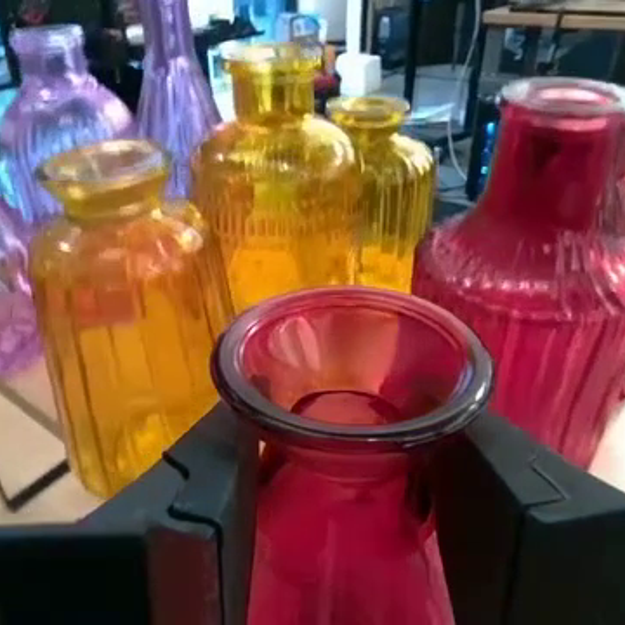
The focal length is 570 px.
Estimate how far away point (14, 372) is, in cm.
24.9
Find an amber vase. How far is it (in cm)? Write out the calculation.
Pixel: (275, 162)
Opposite edges: (193, 189), (353, 149)
Size in pixels = √((353 - 193)² + (189 - 149)²) = 165 px
Physical size ≈ 5.7 cm
Distance = focal length · physical size / size in pixels = 570 · 5.7 / 165 = 19.7 cm
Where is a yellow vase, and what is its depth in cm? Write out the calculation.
Pixel: (131, 301)
Opposite edges: (42, 332), (226, 293)
Size in pixels = √((226 - 42)² + (332 - 293)²) = 188 px
Physical size ≈ 5.3 cm
Distance = focal length · physical size / size in pixels = 570 · 5.3 / 188 = 16.1 cm
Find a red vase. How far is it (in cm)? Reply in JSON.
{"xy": [547, 283], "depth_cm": 13.1}
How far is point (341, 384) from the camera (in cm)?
11.1
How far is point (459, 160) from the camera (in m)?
3.27
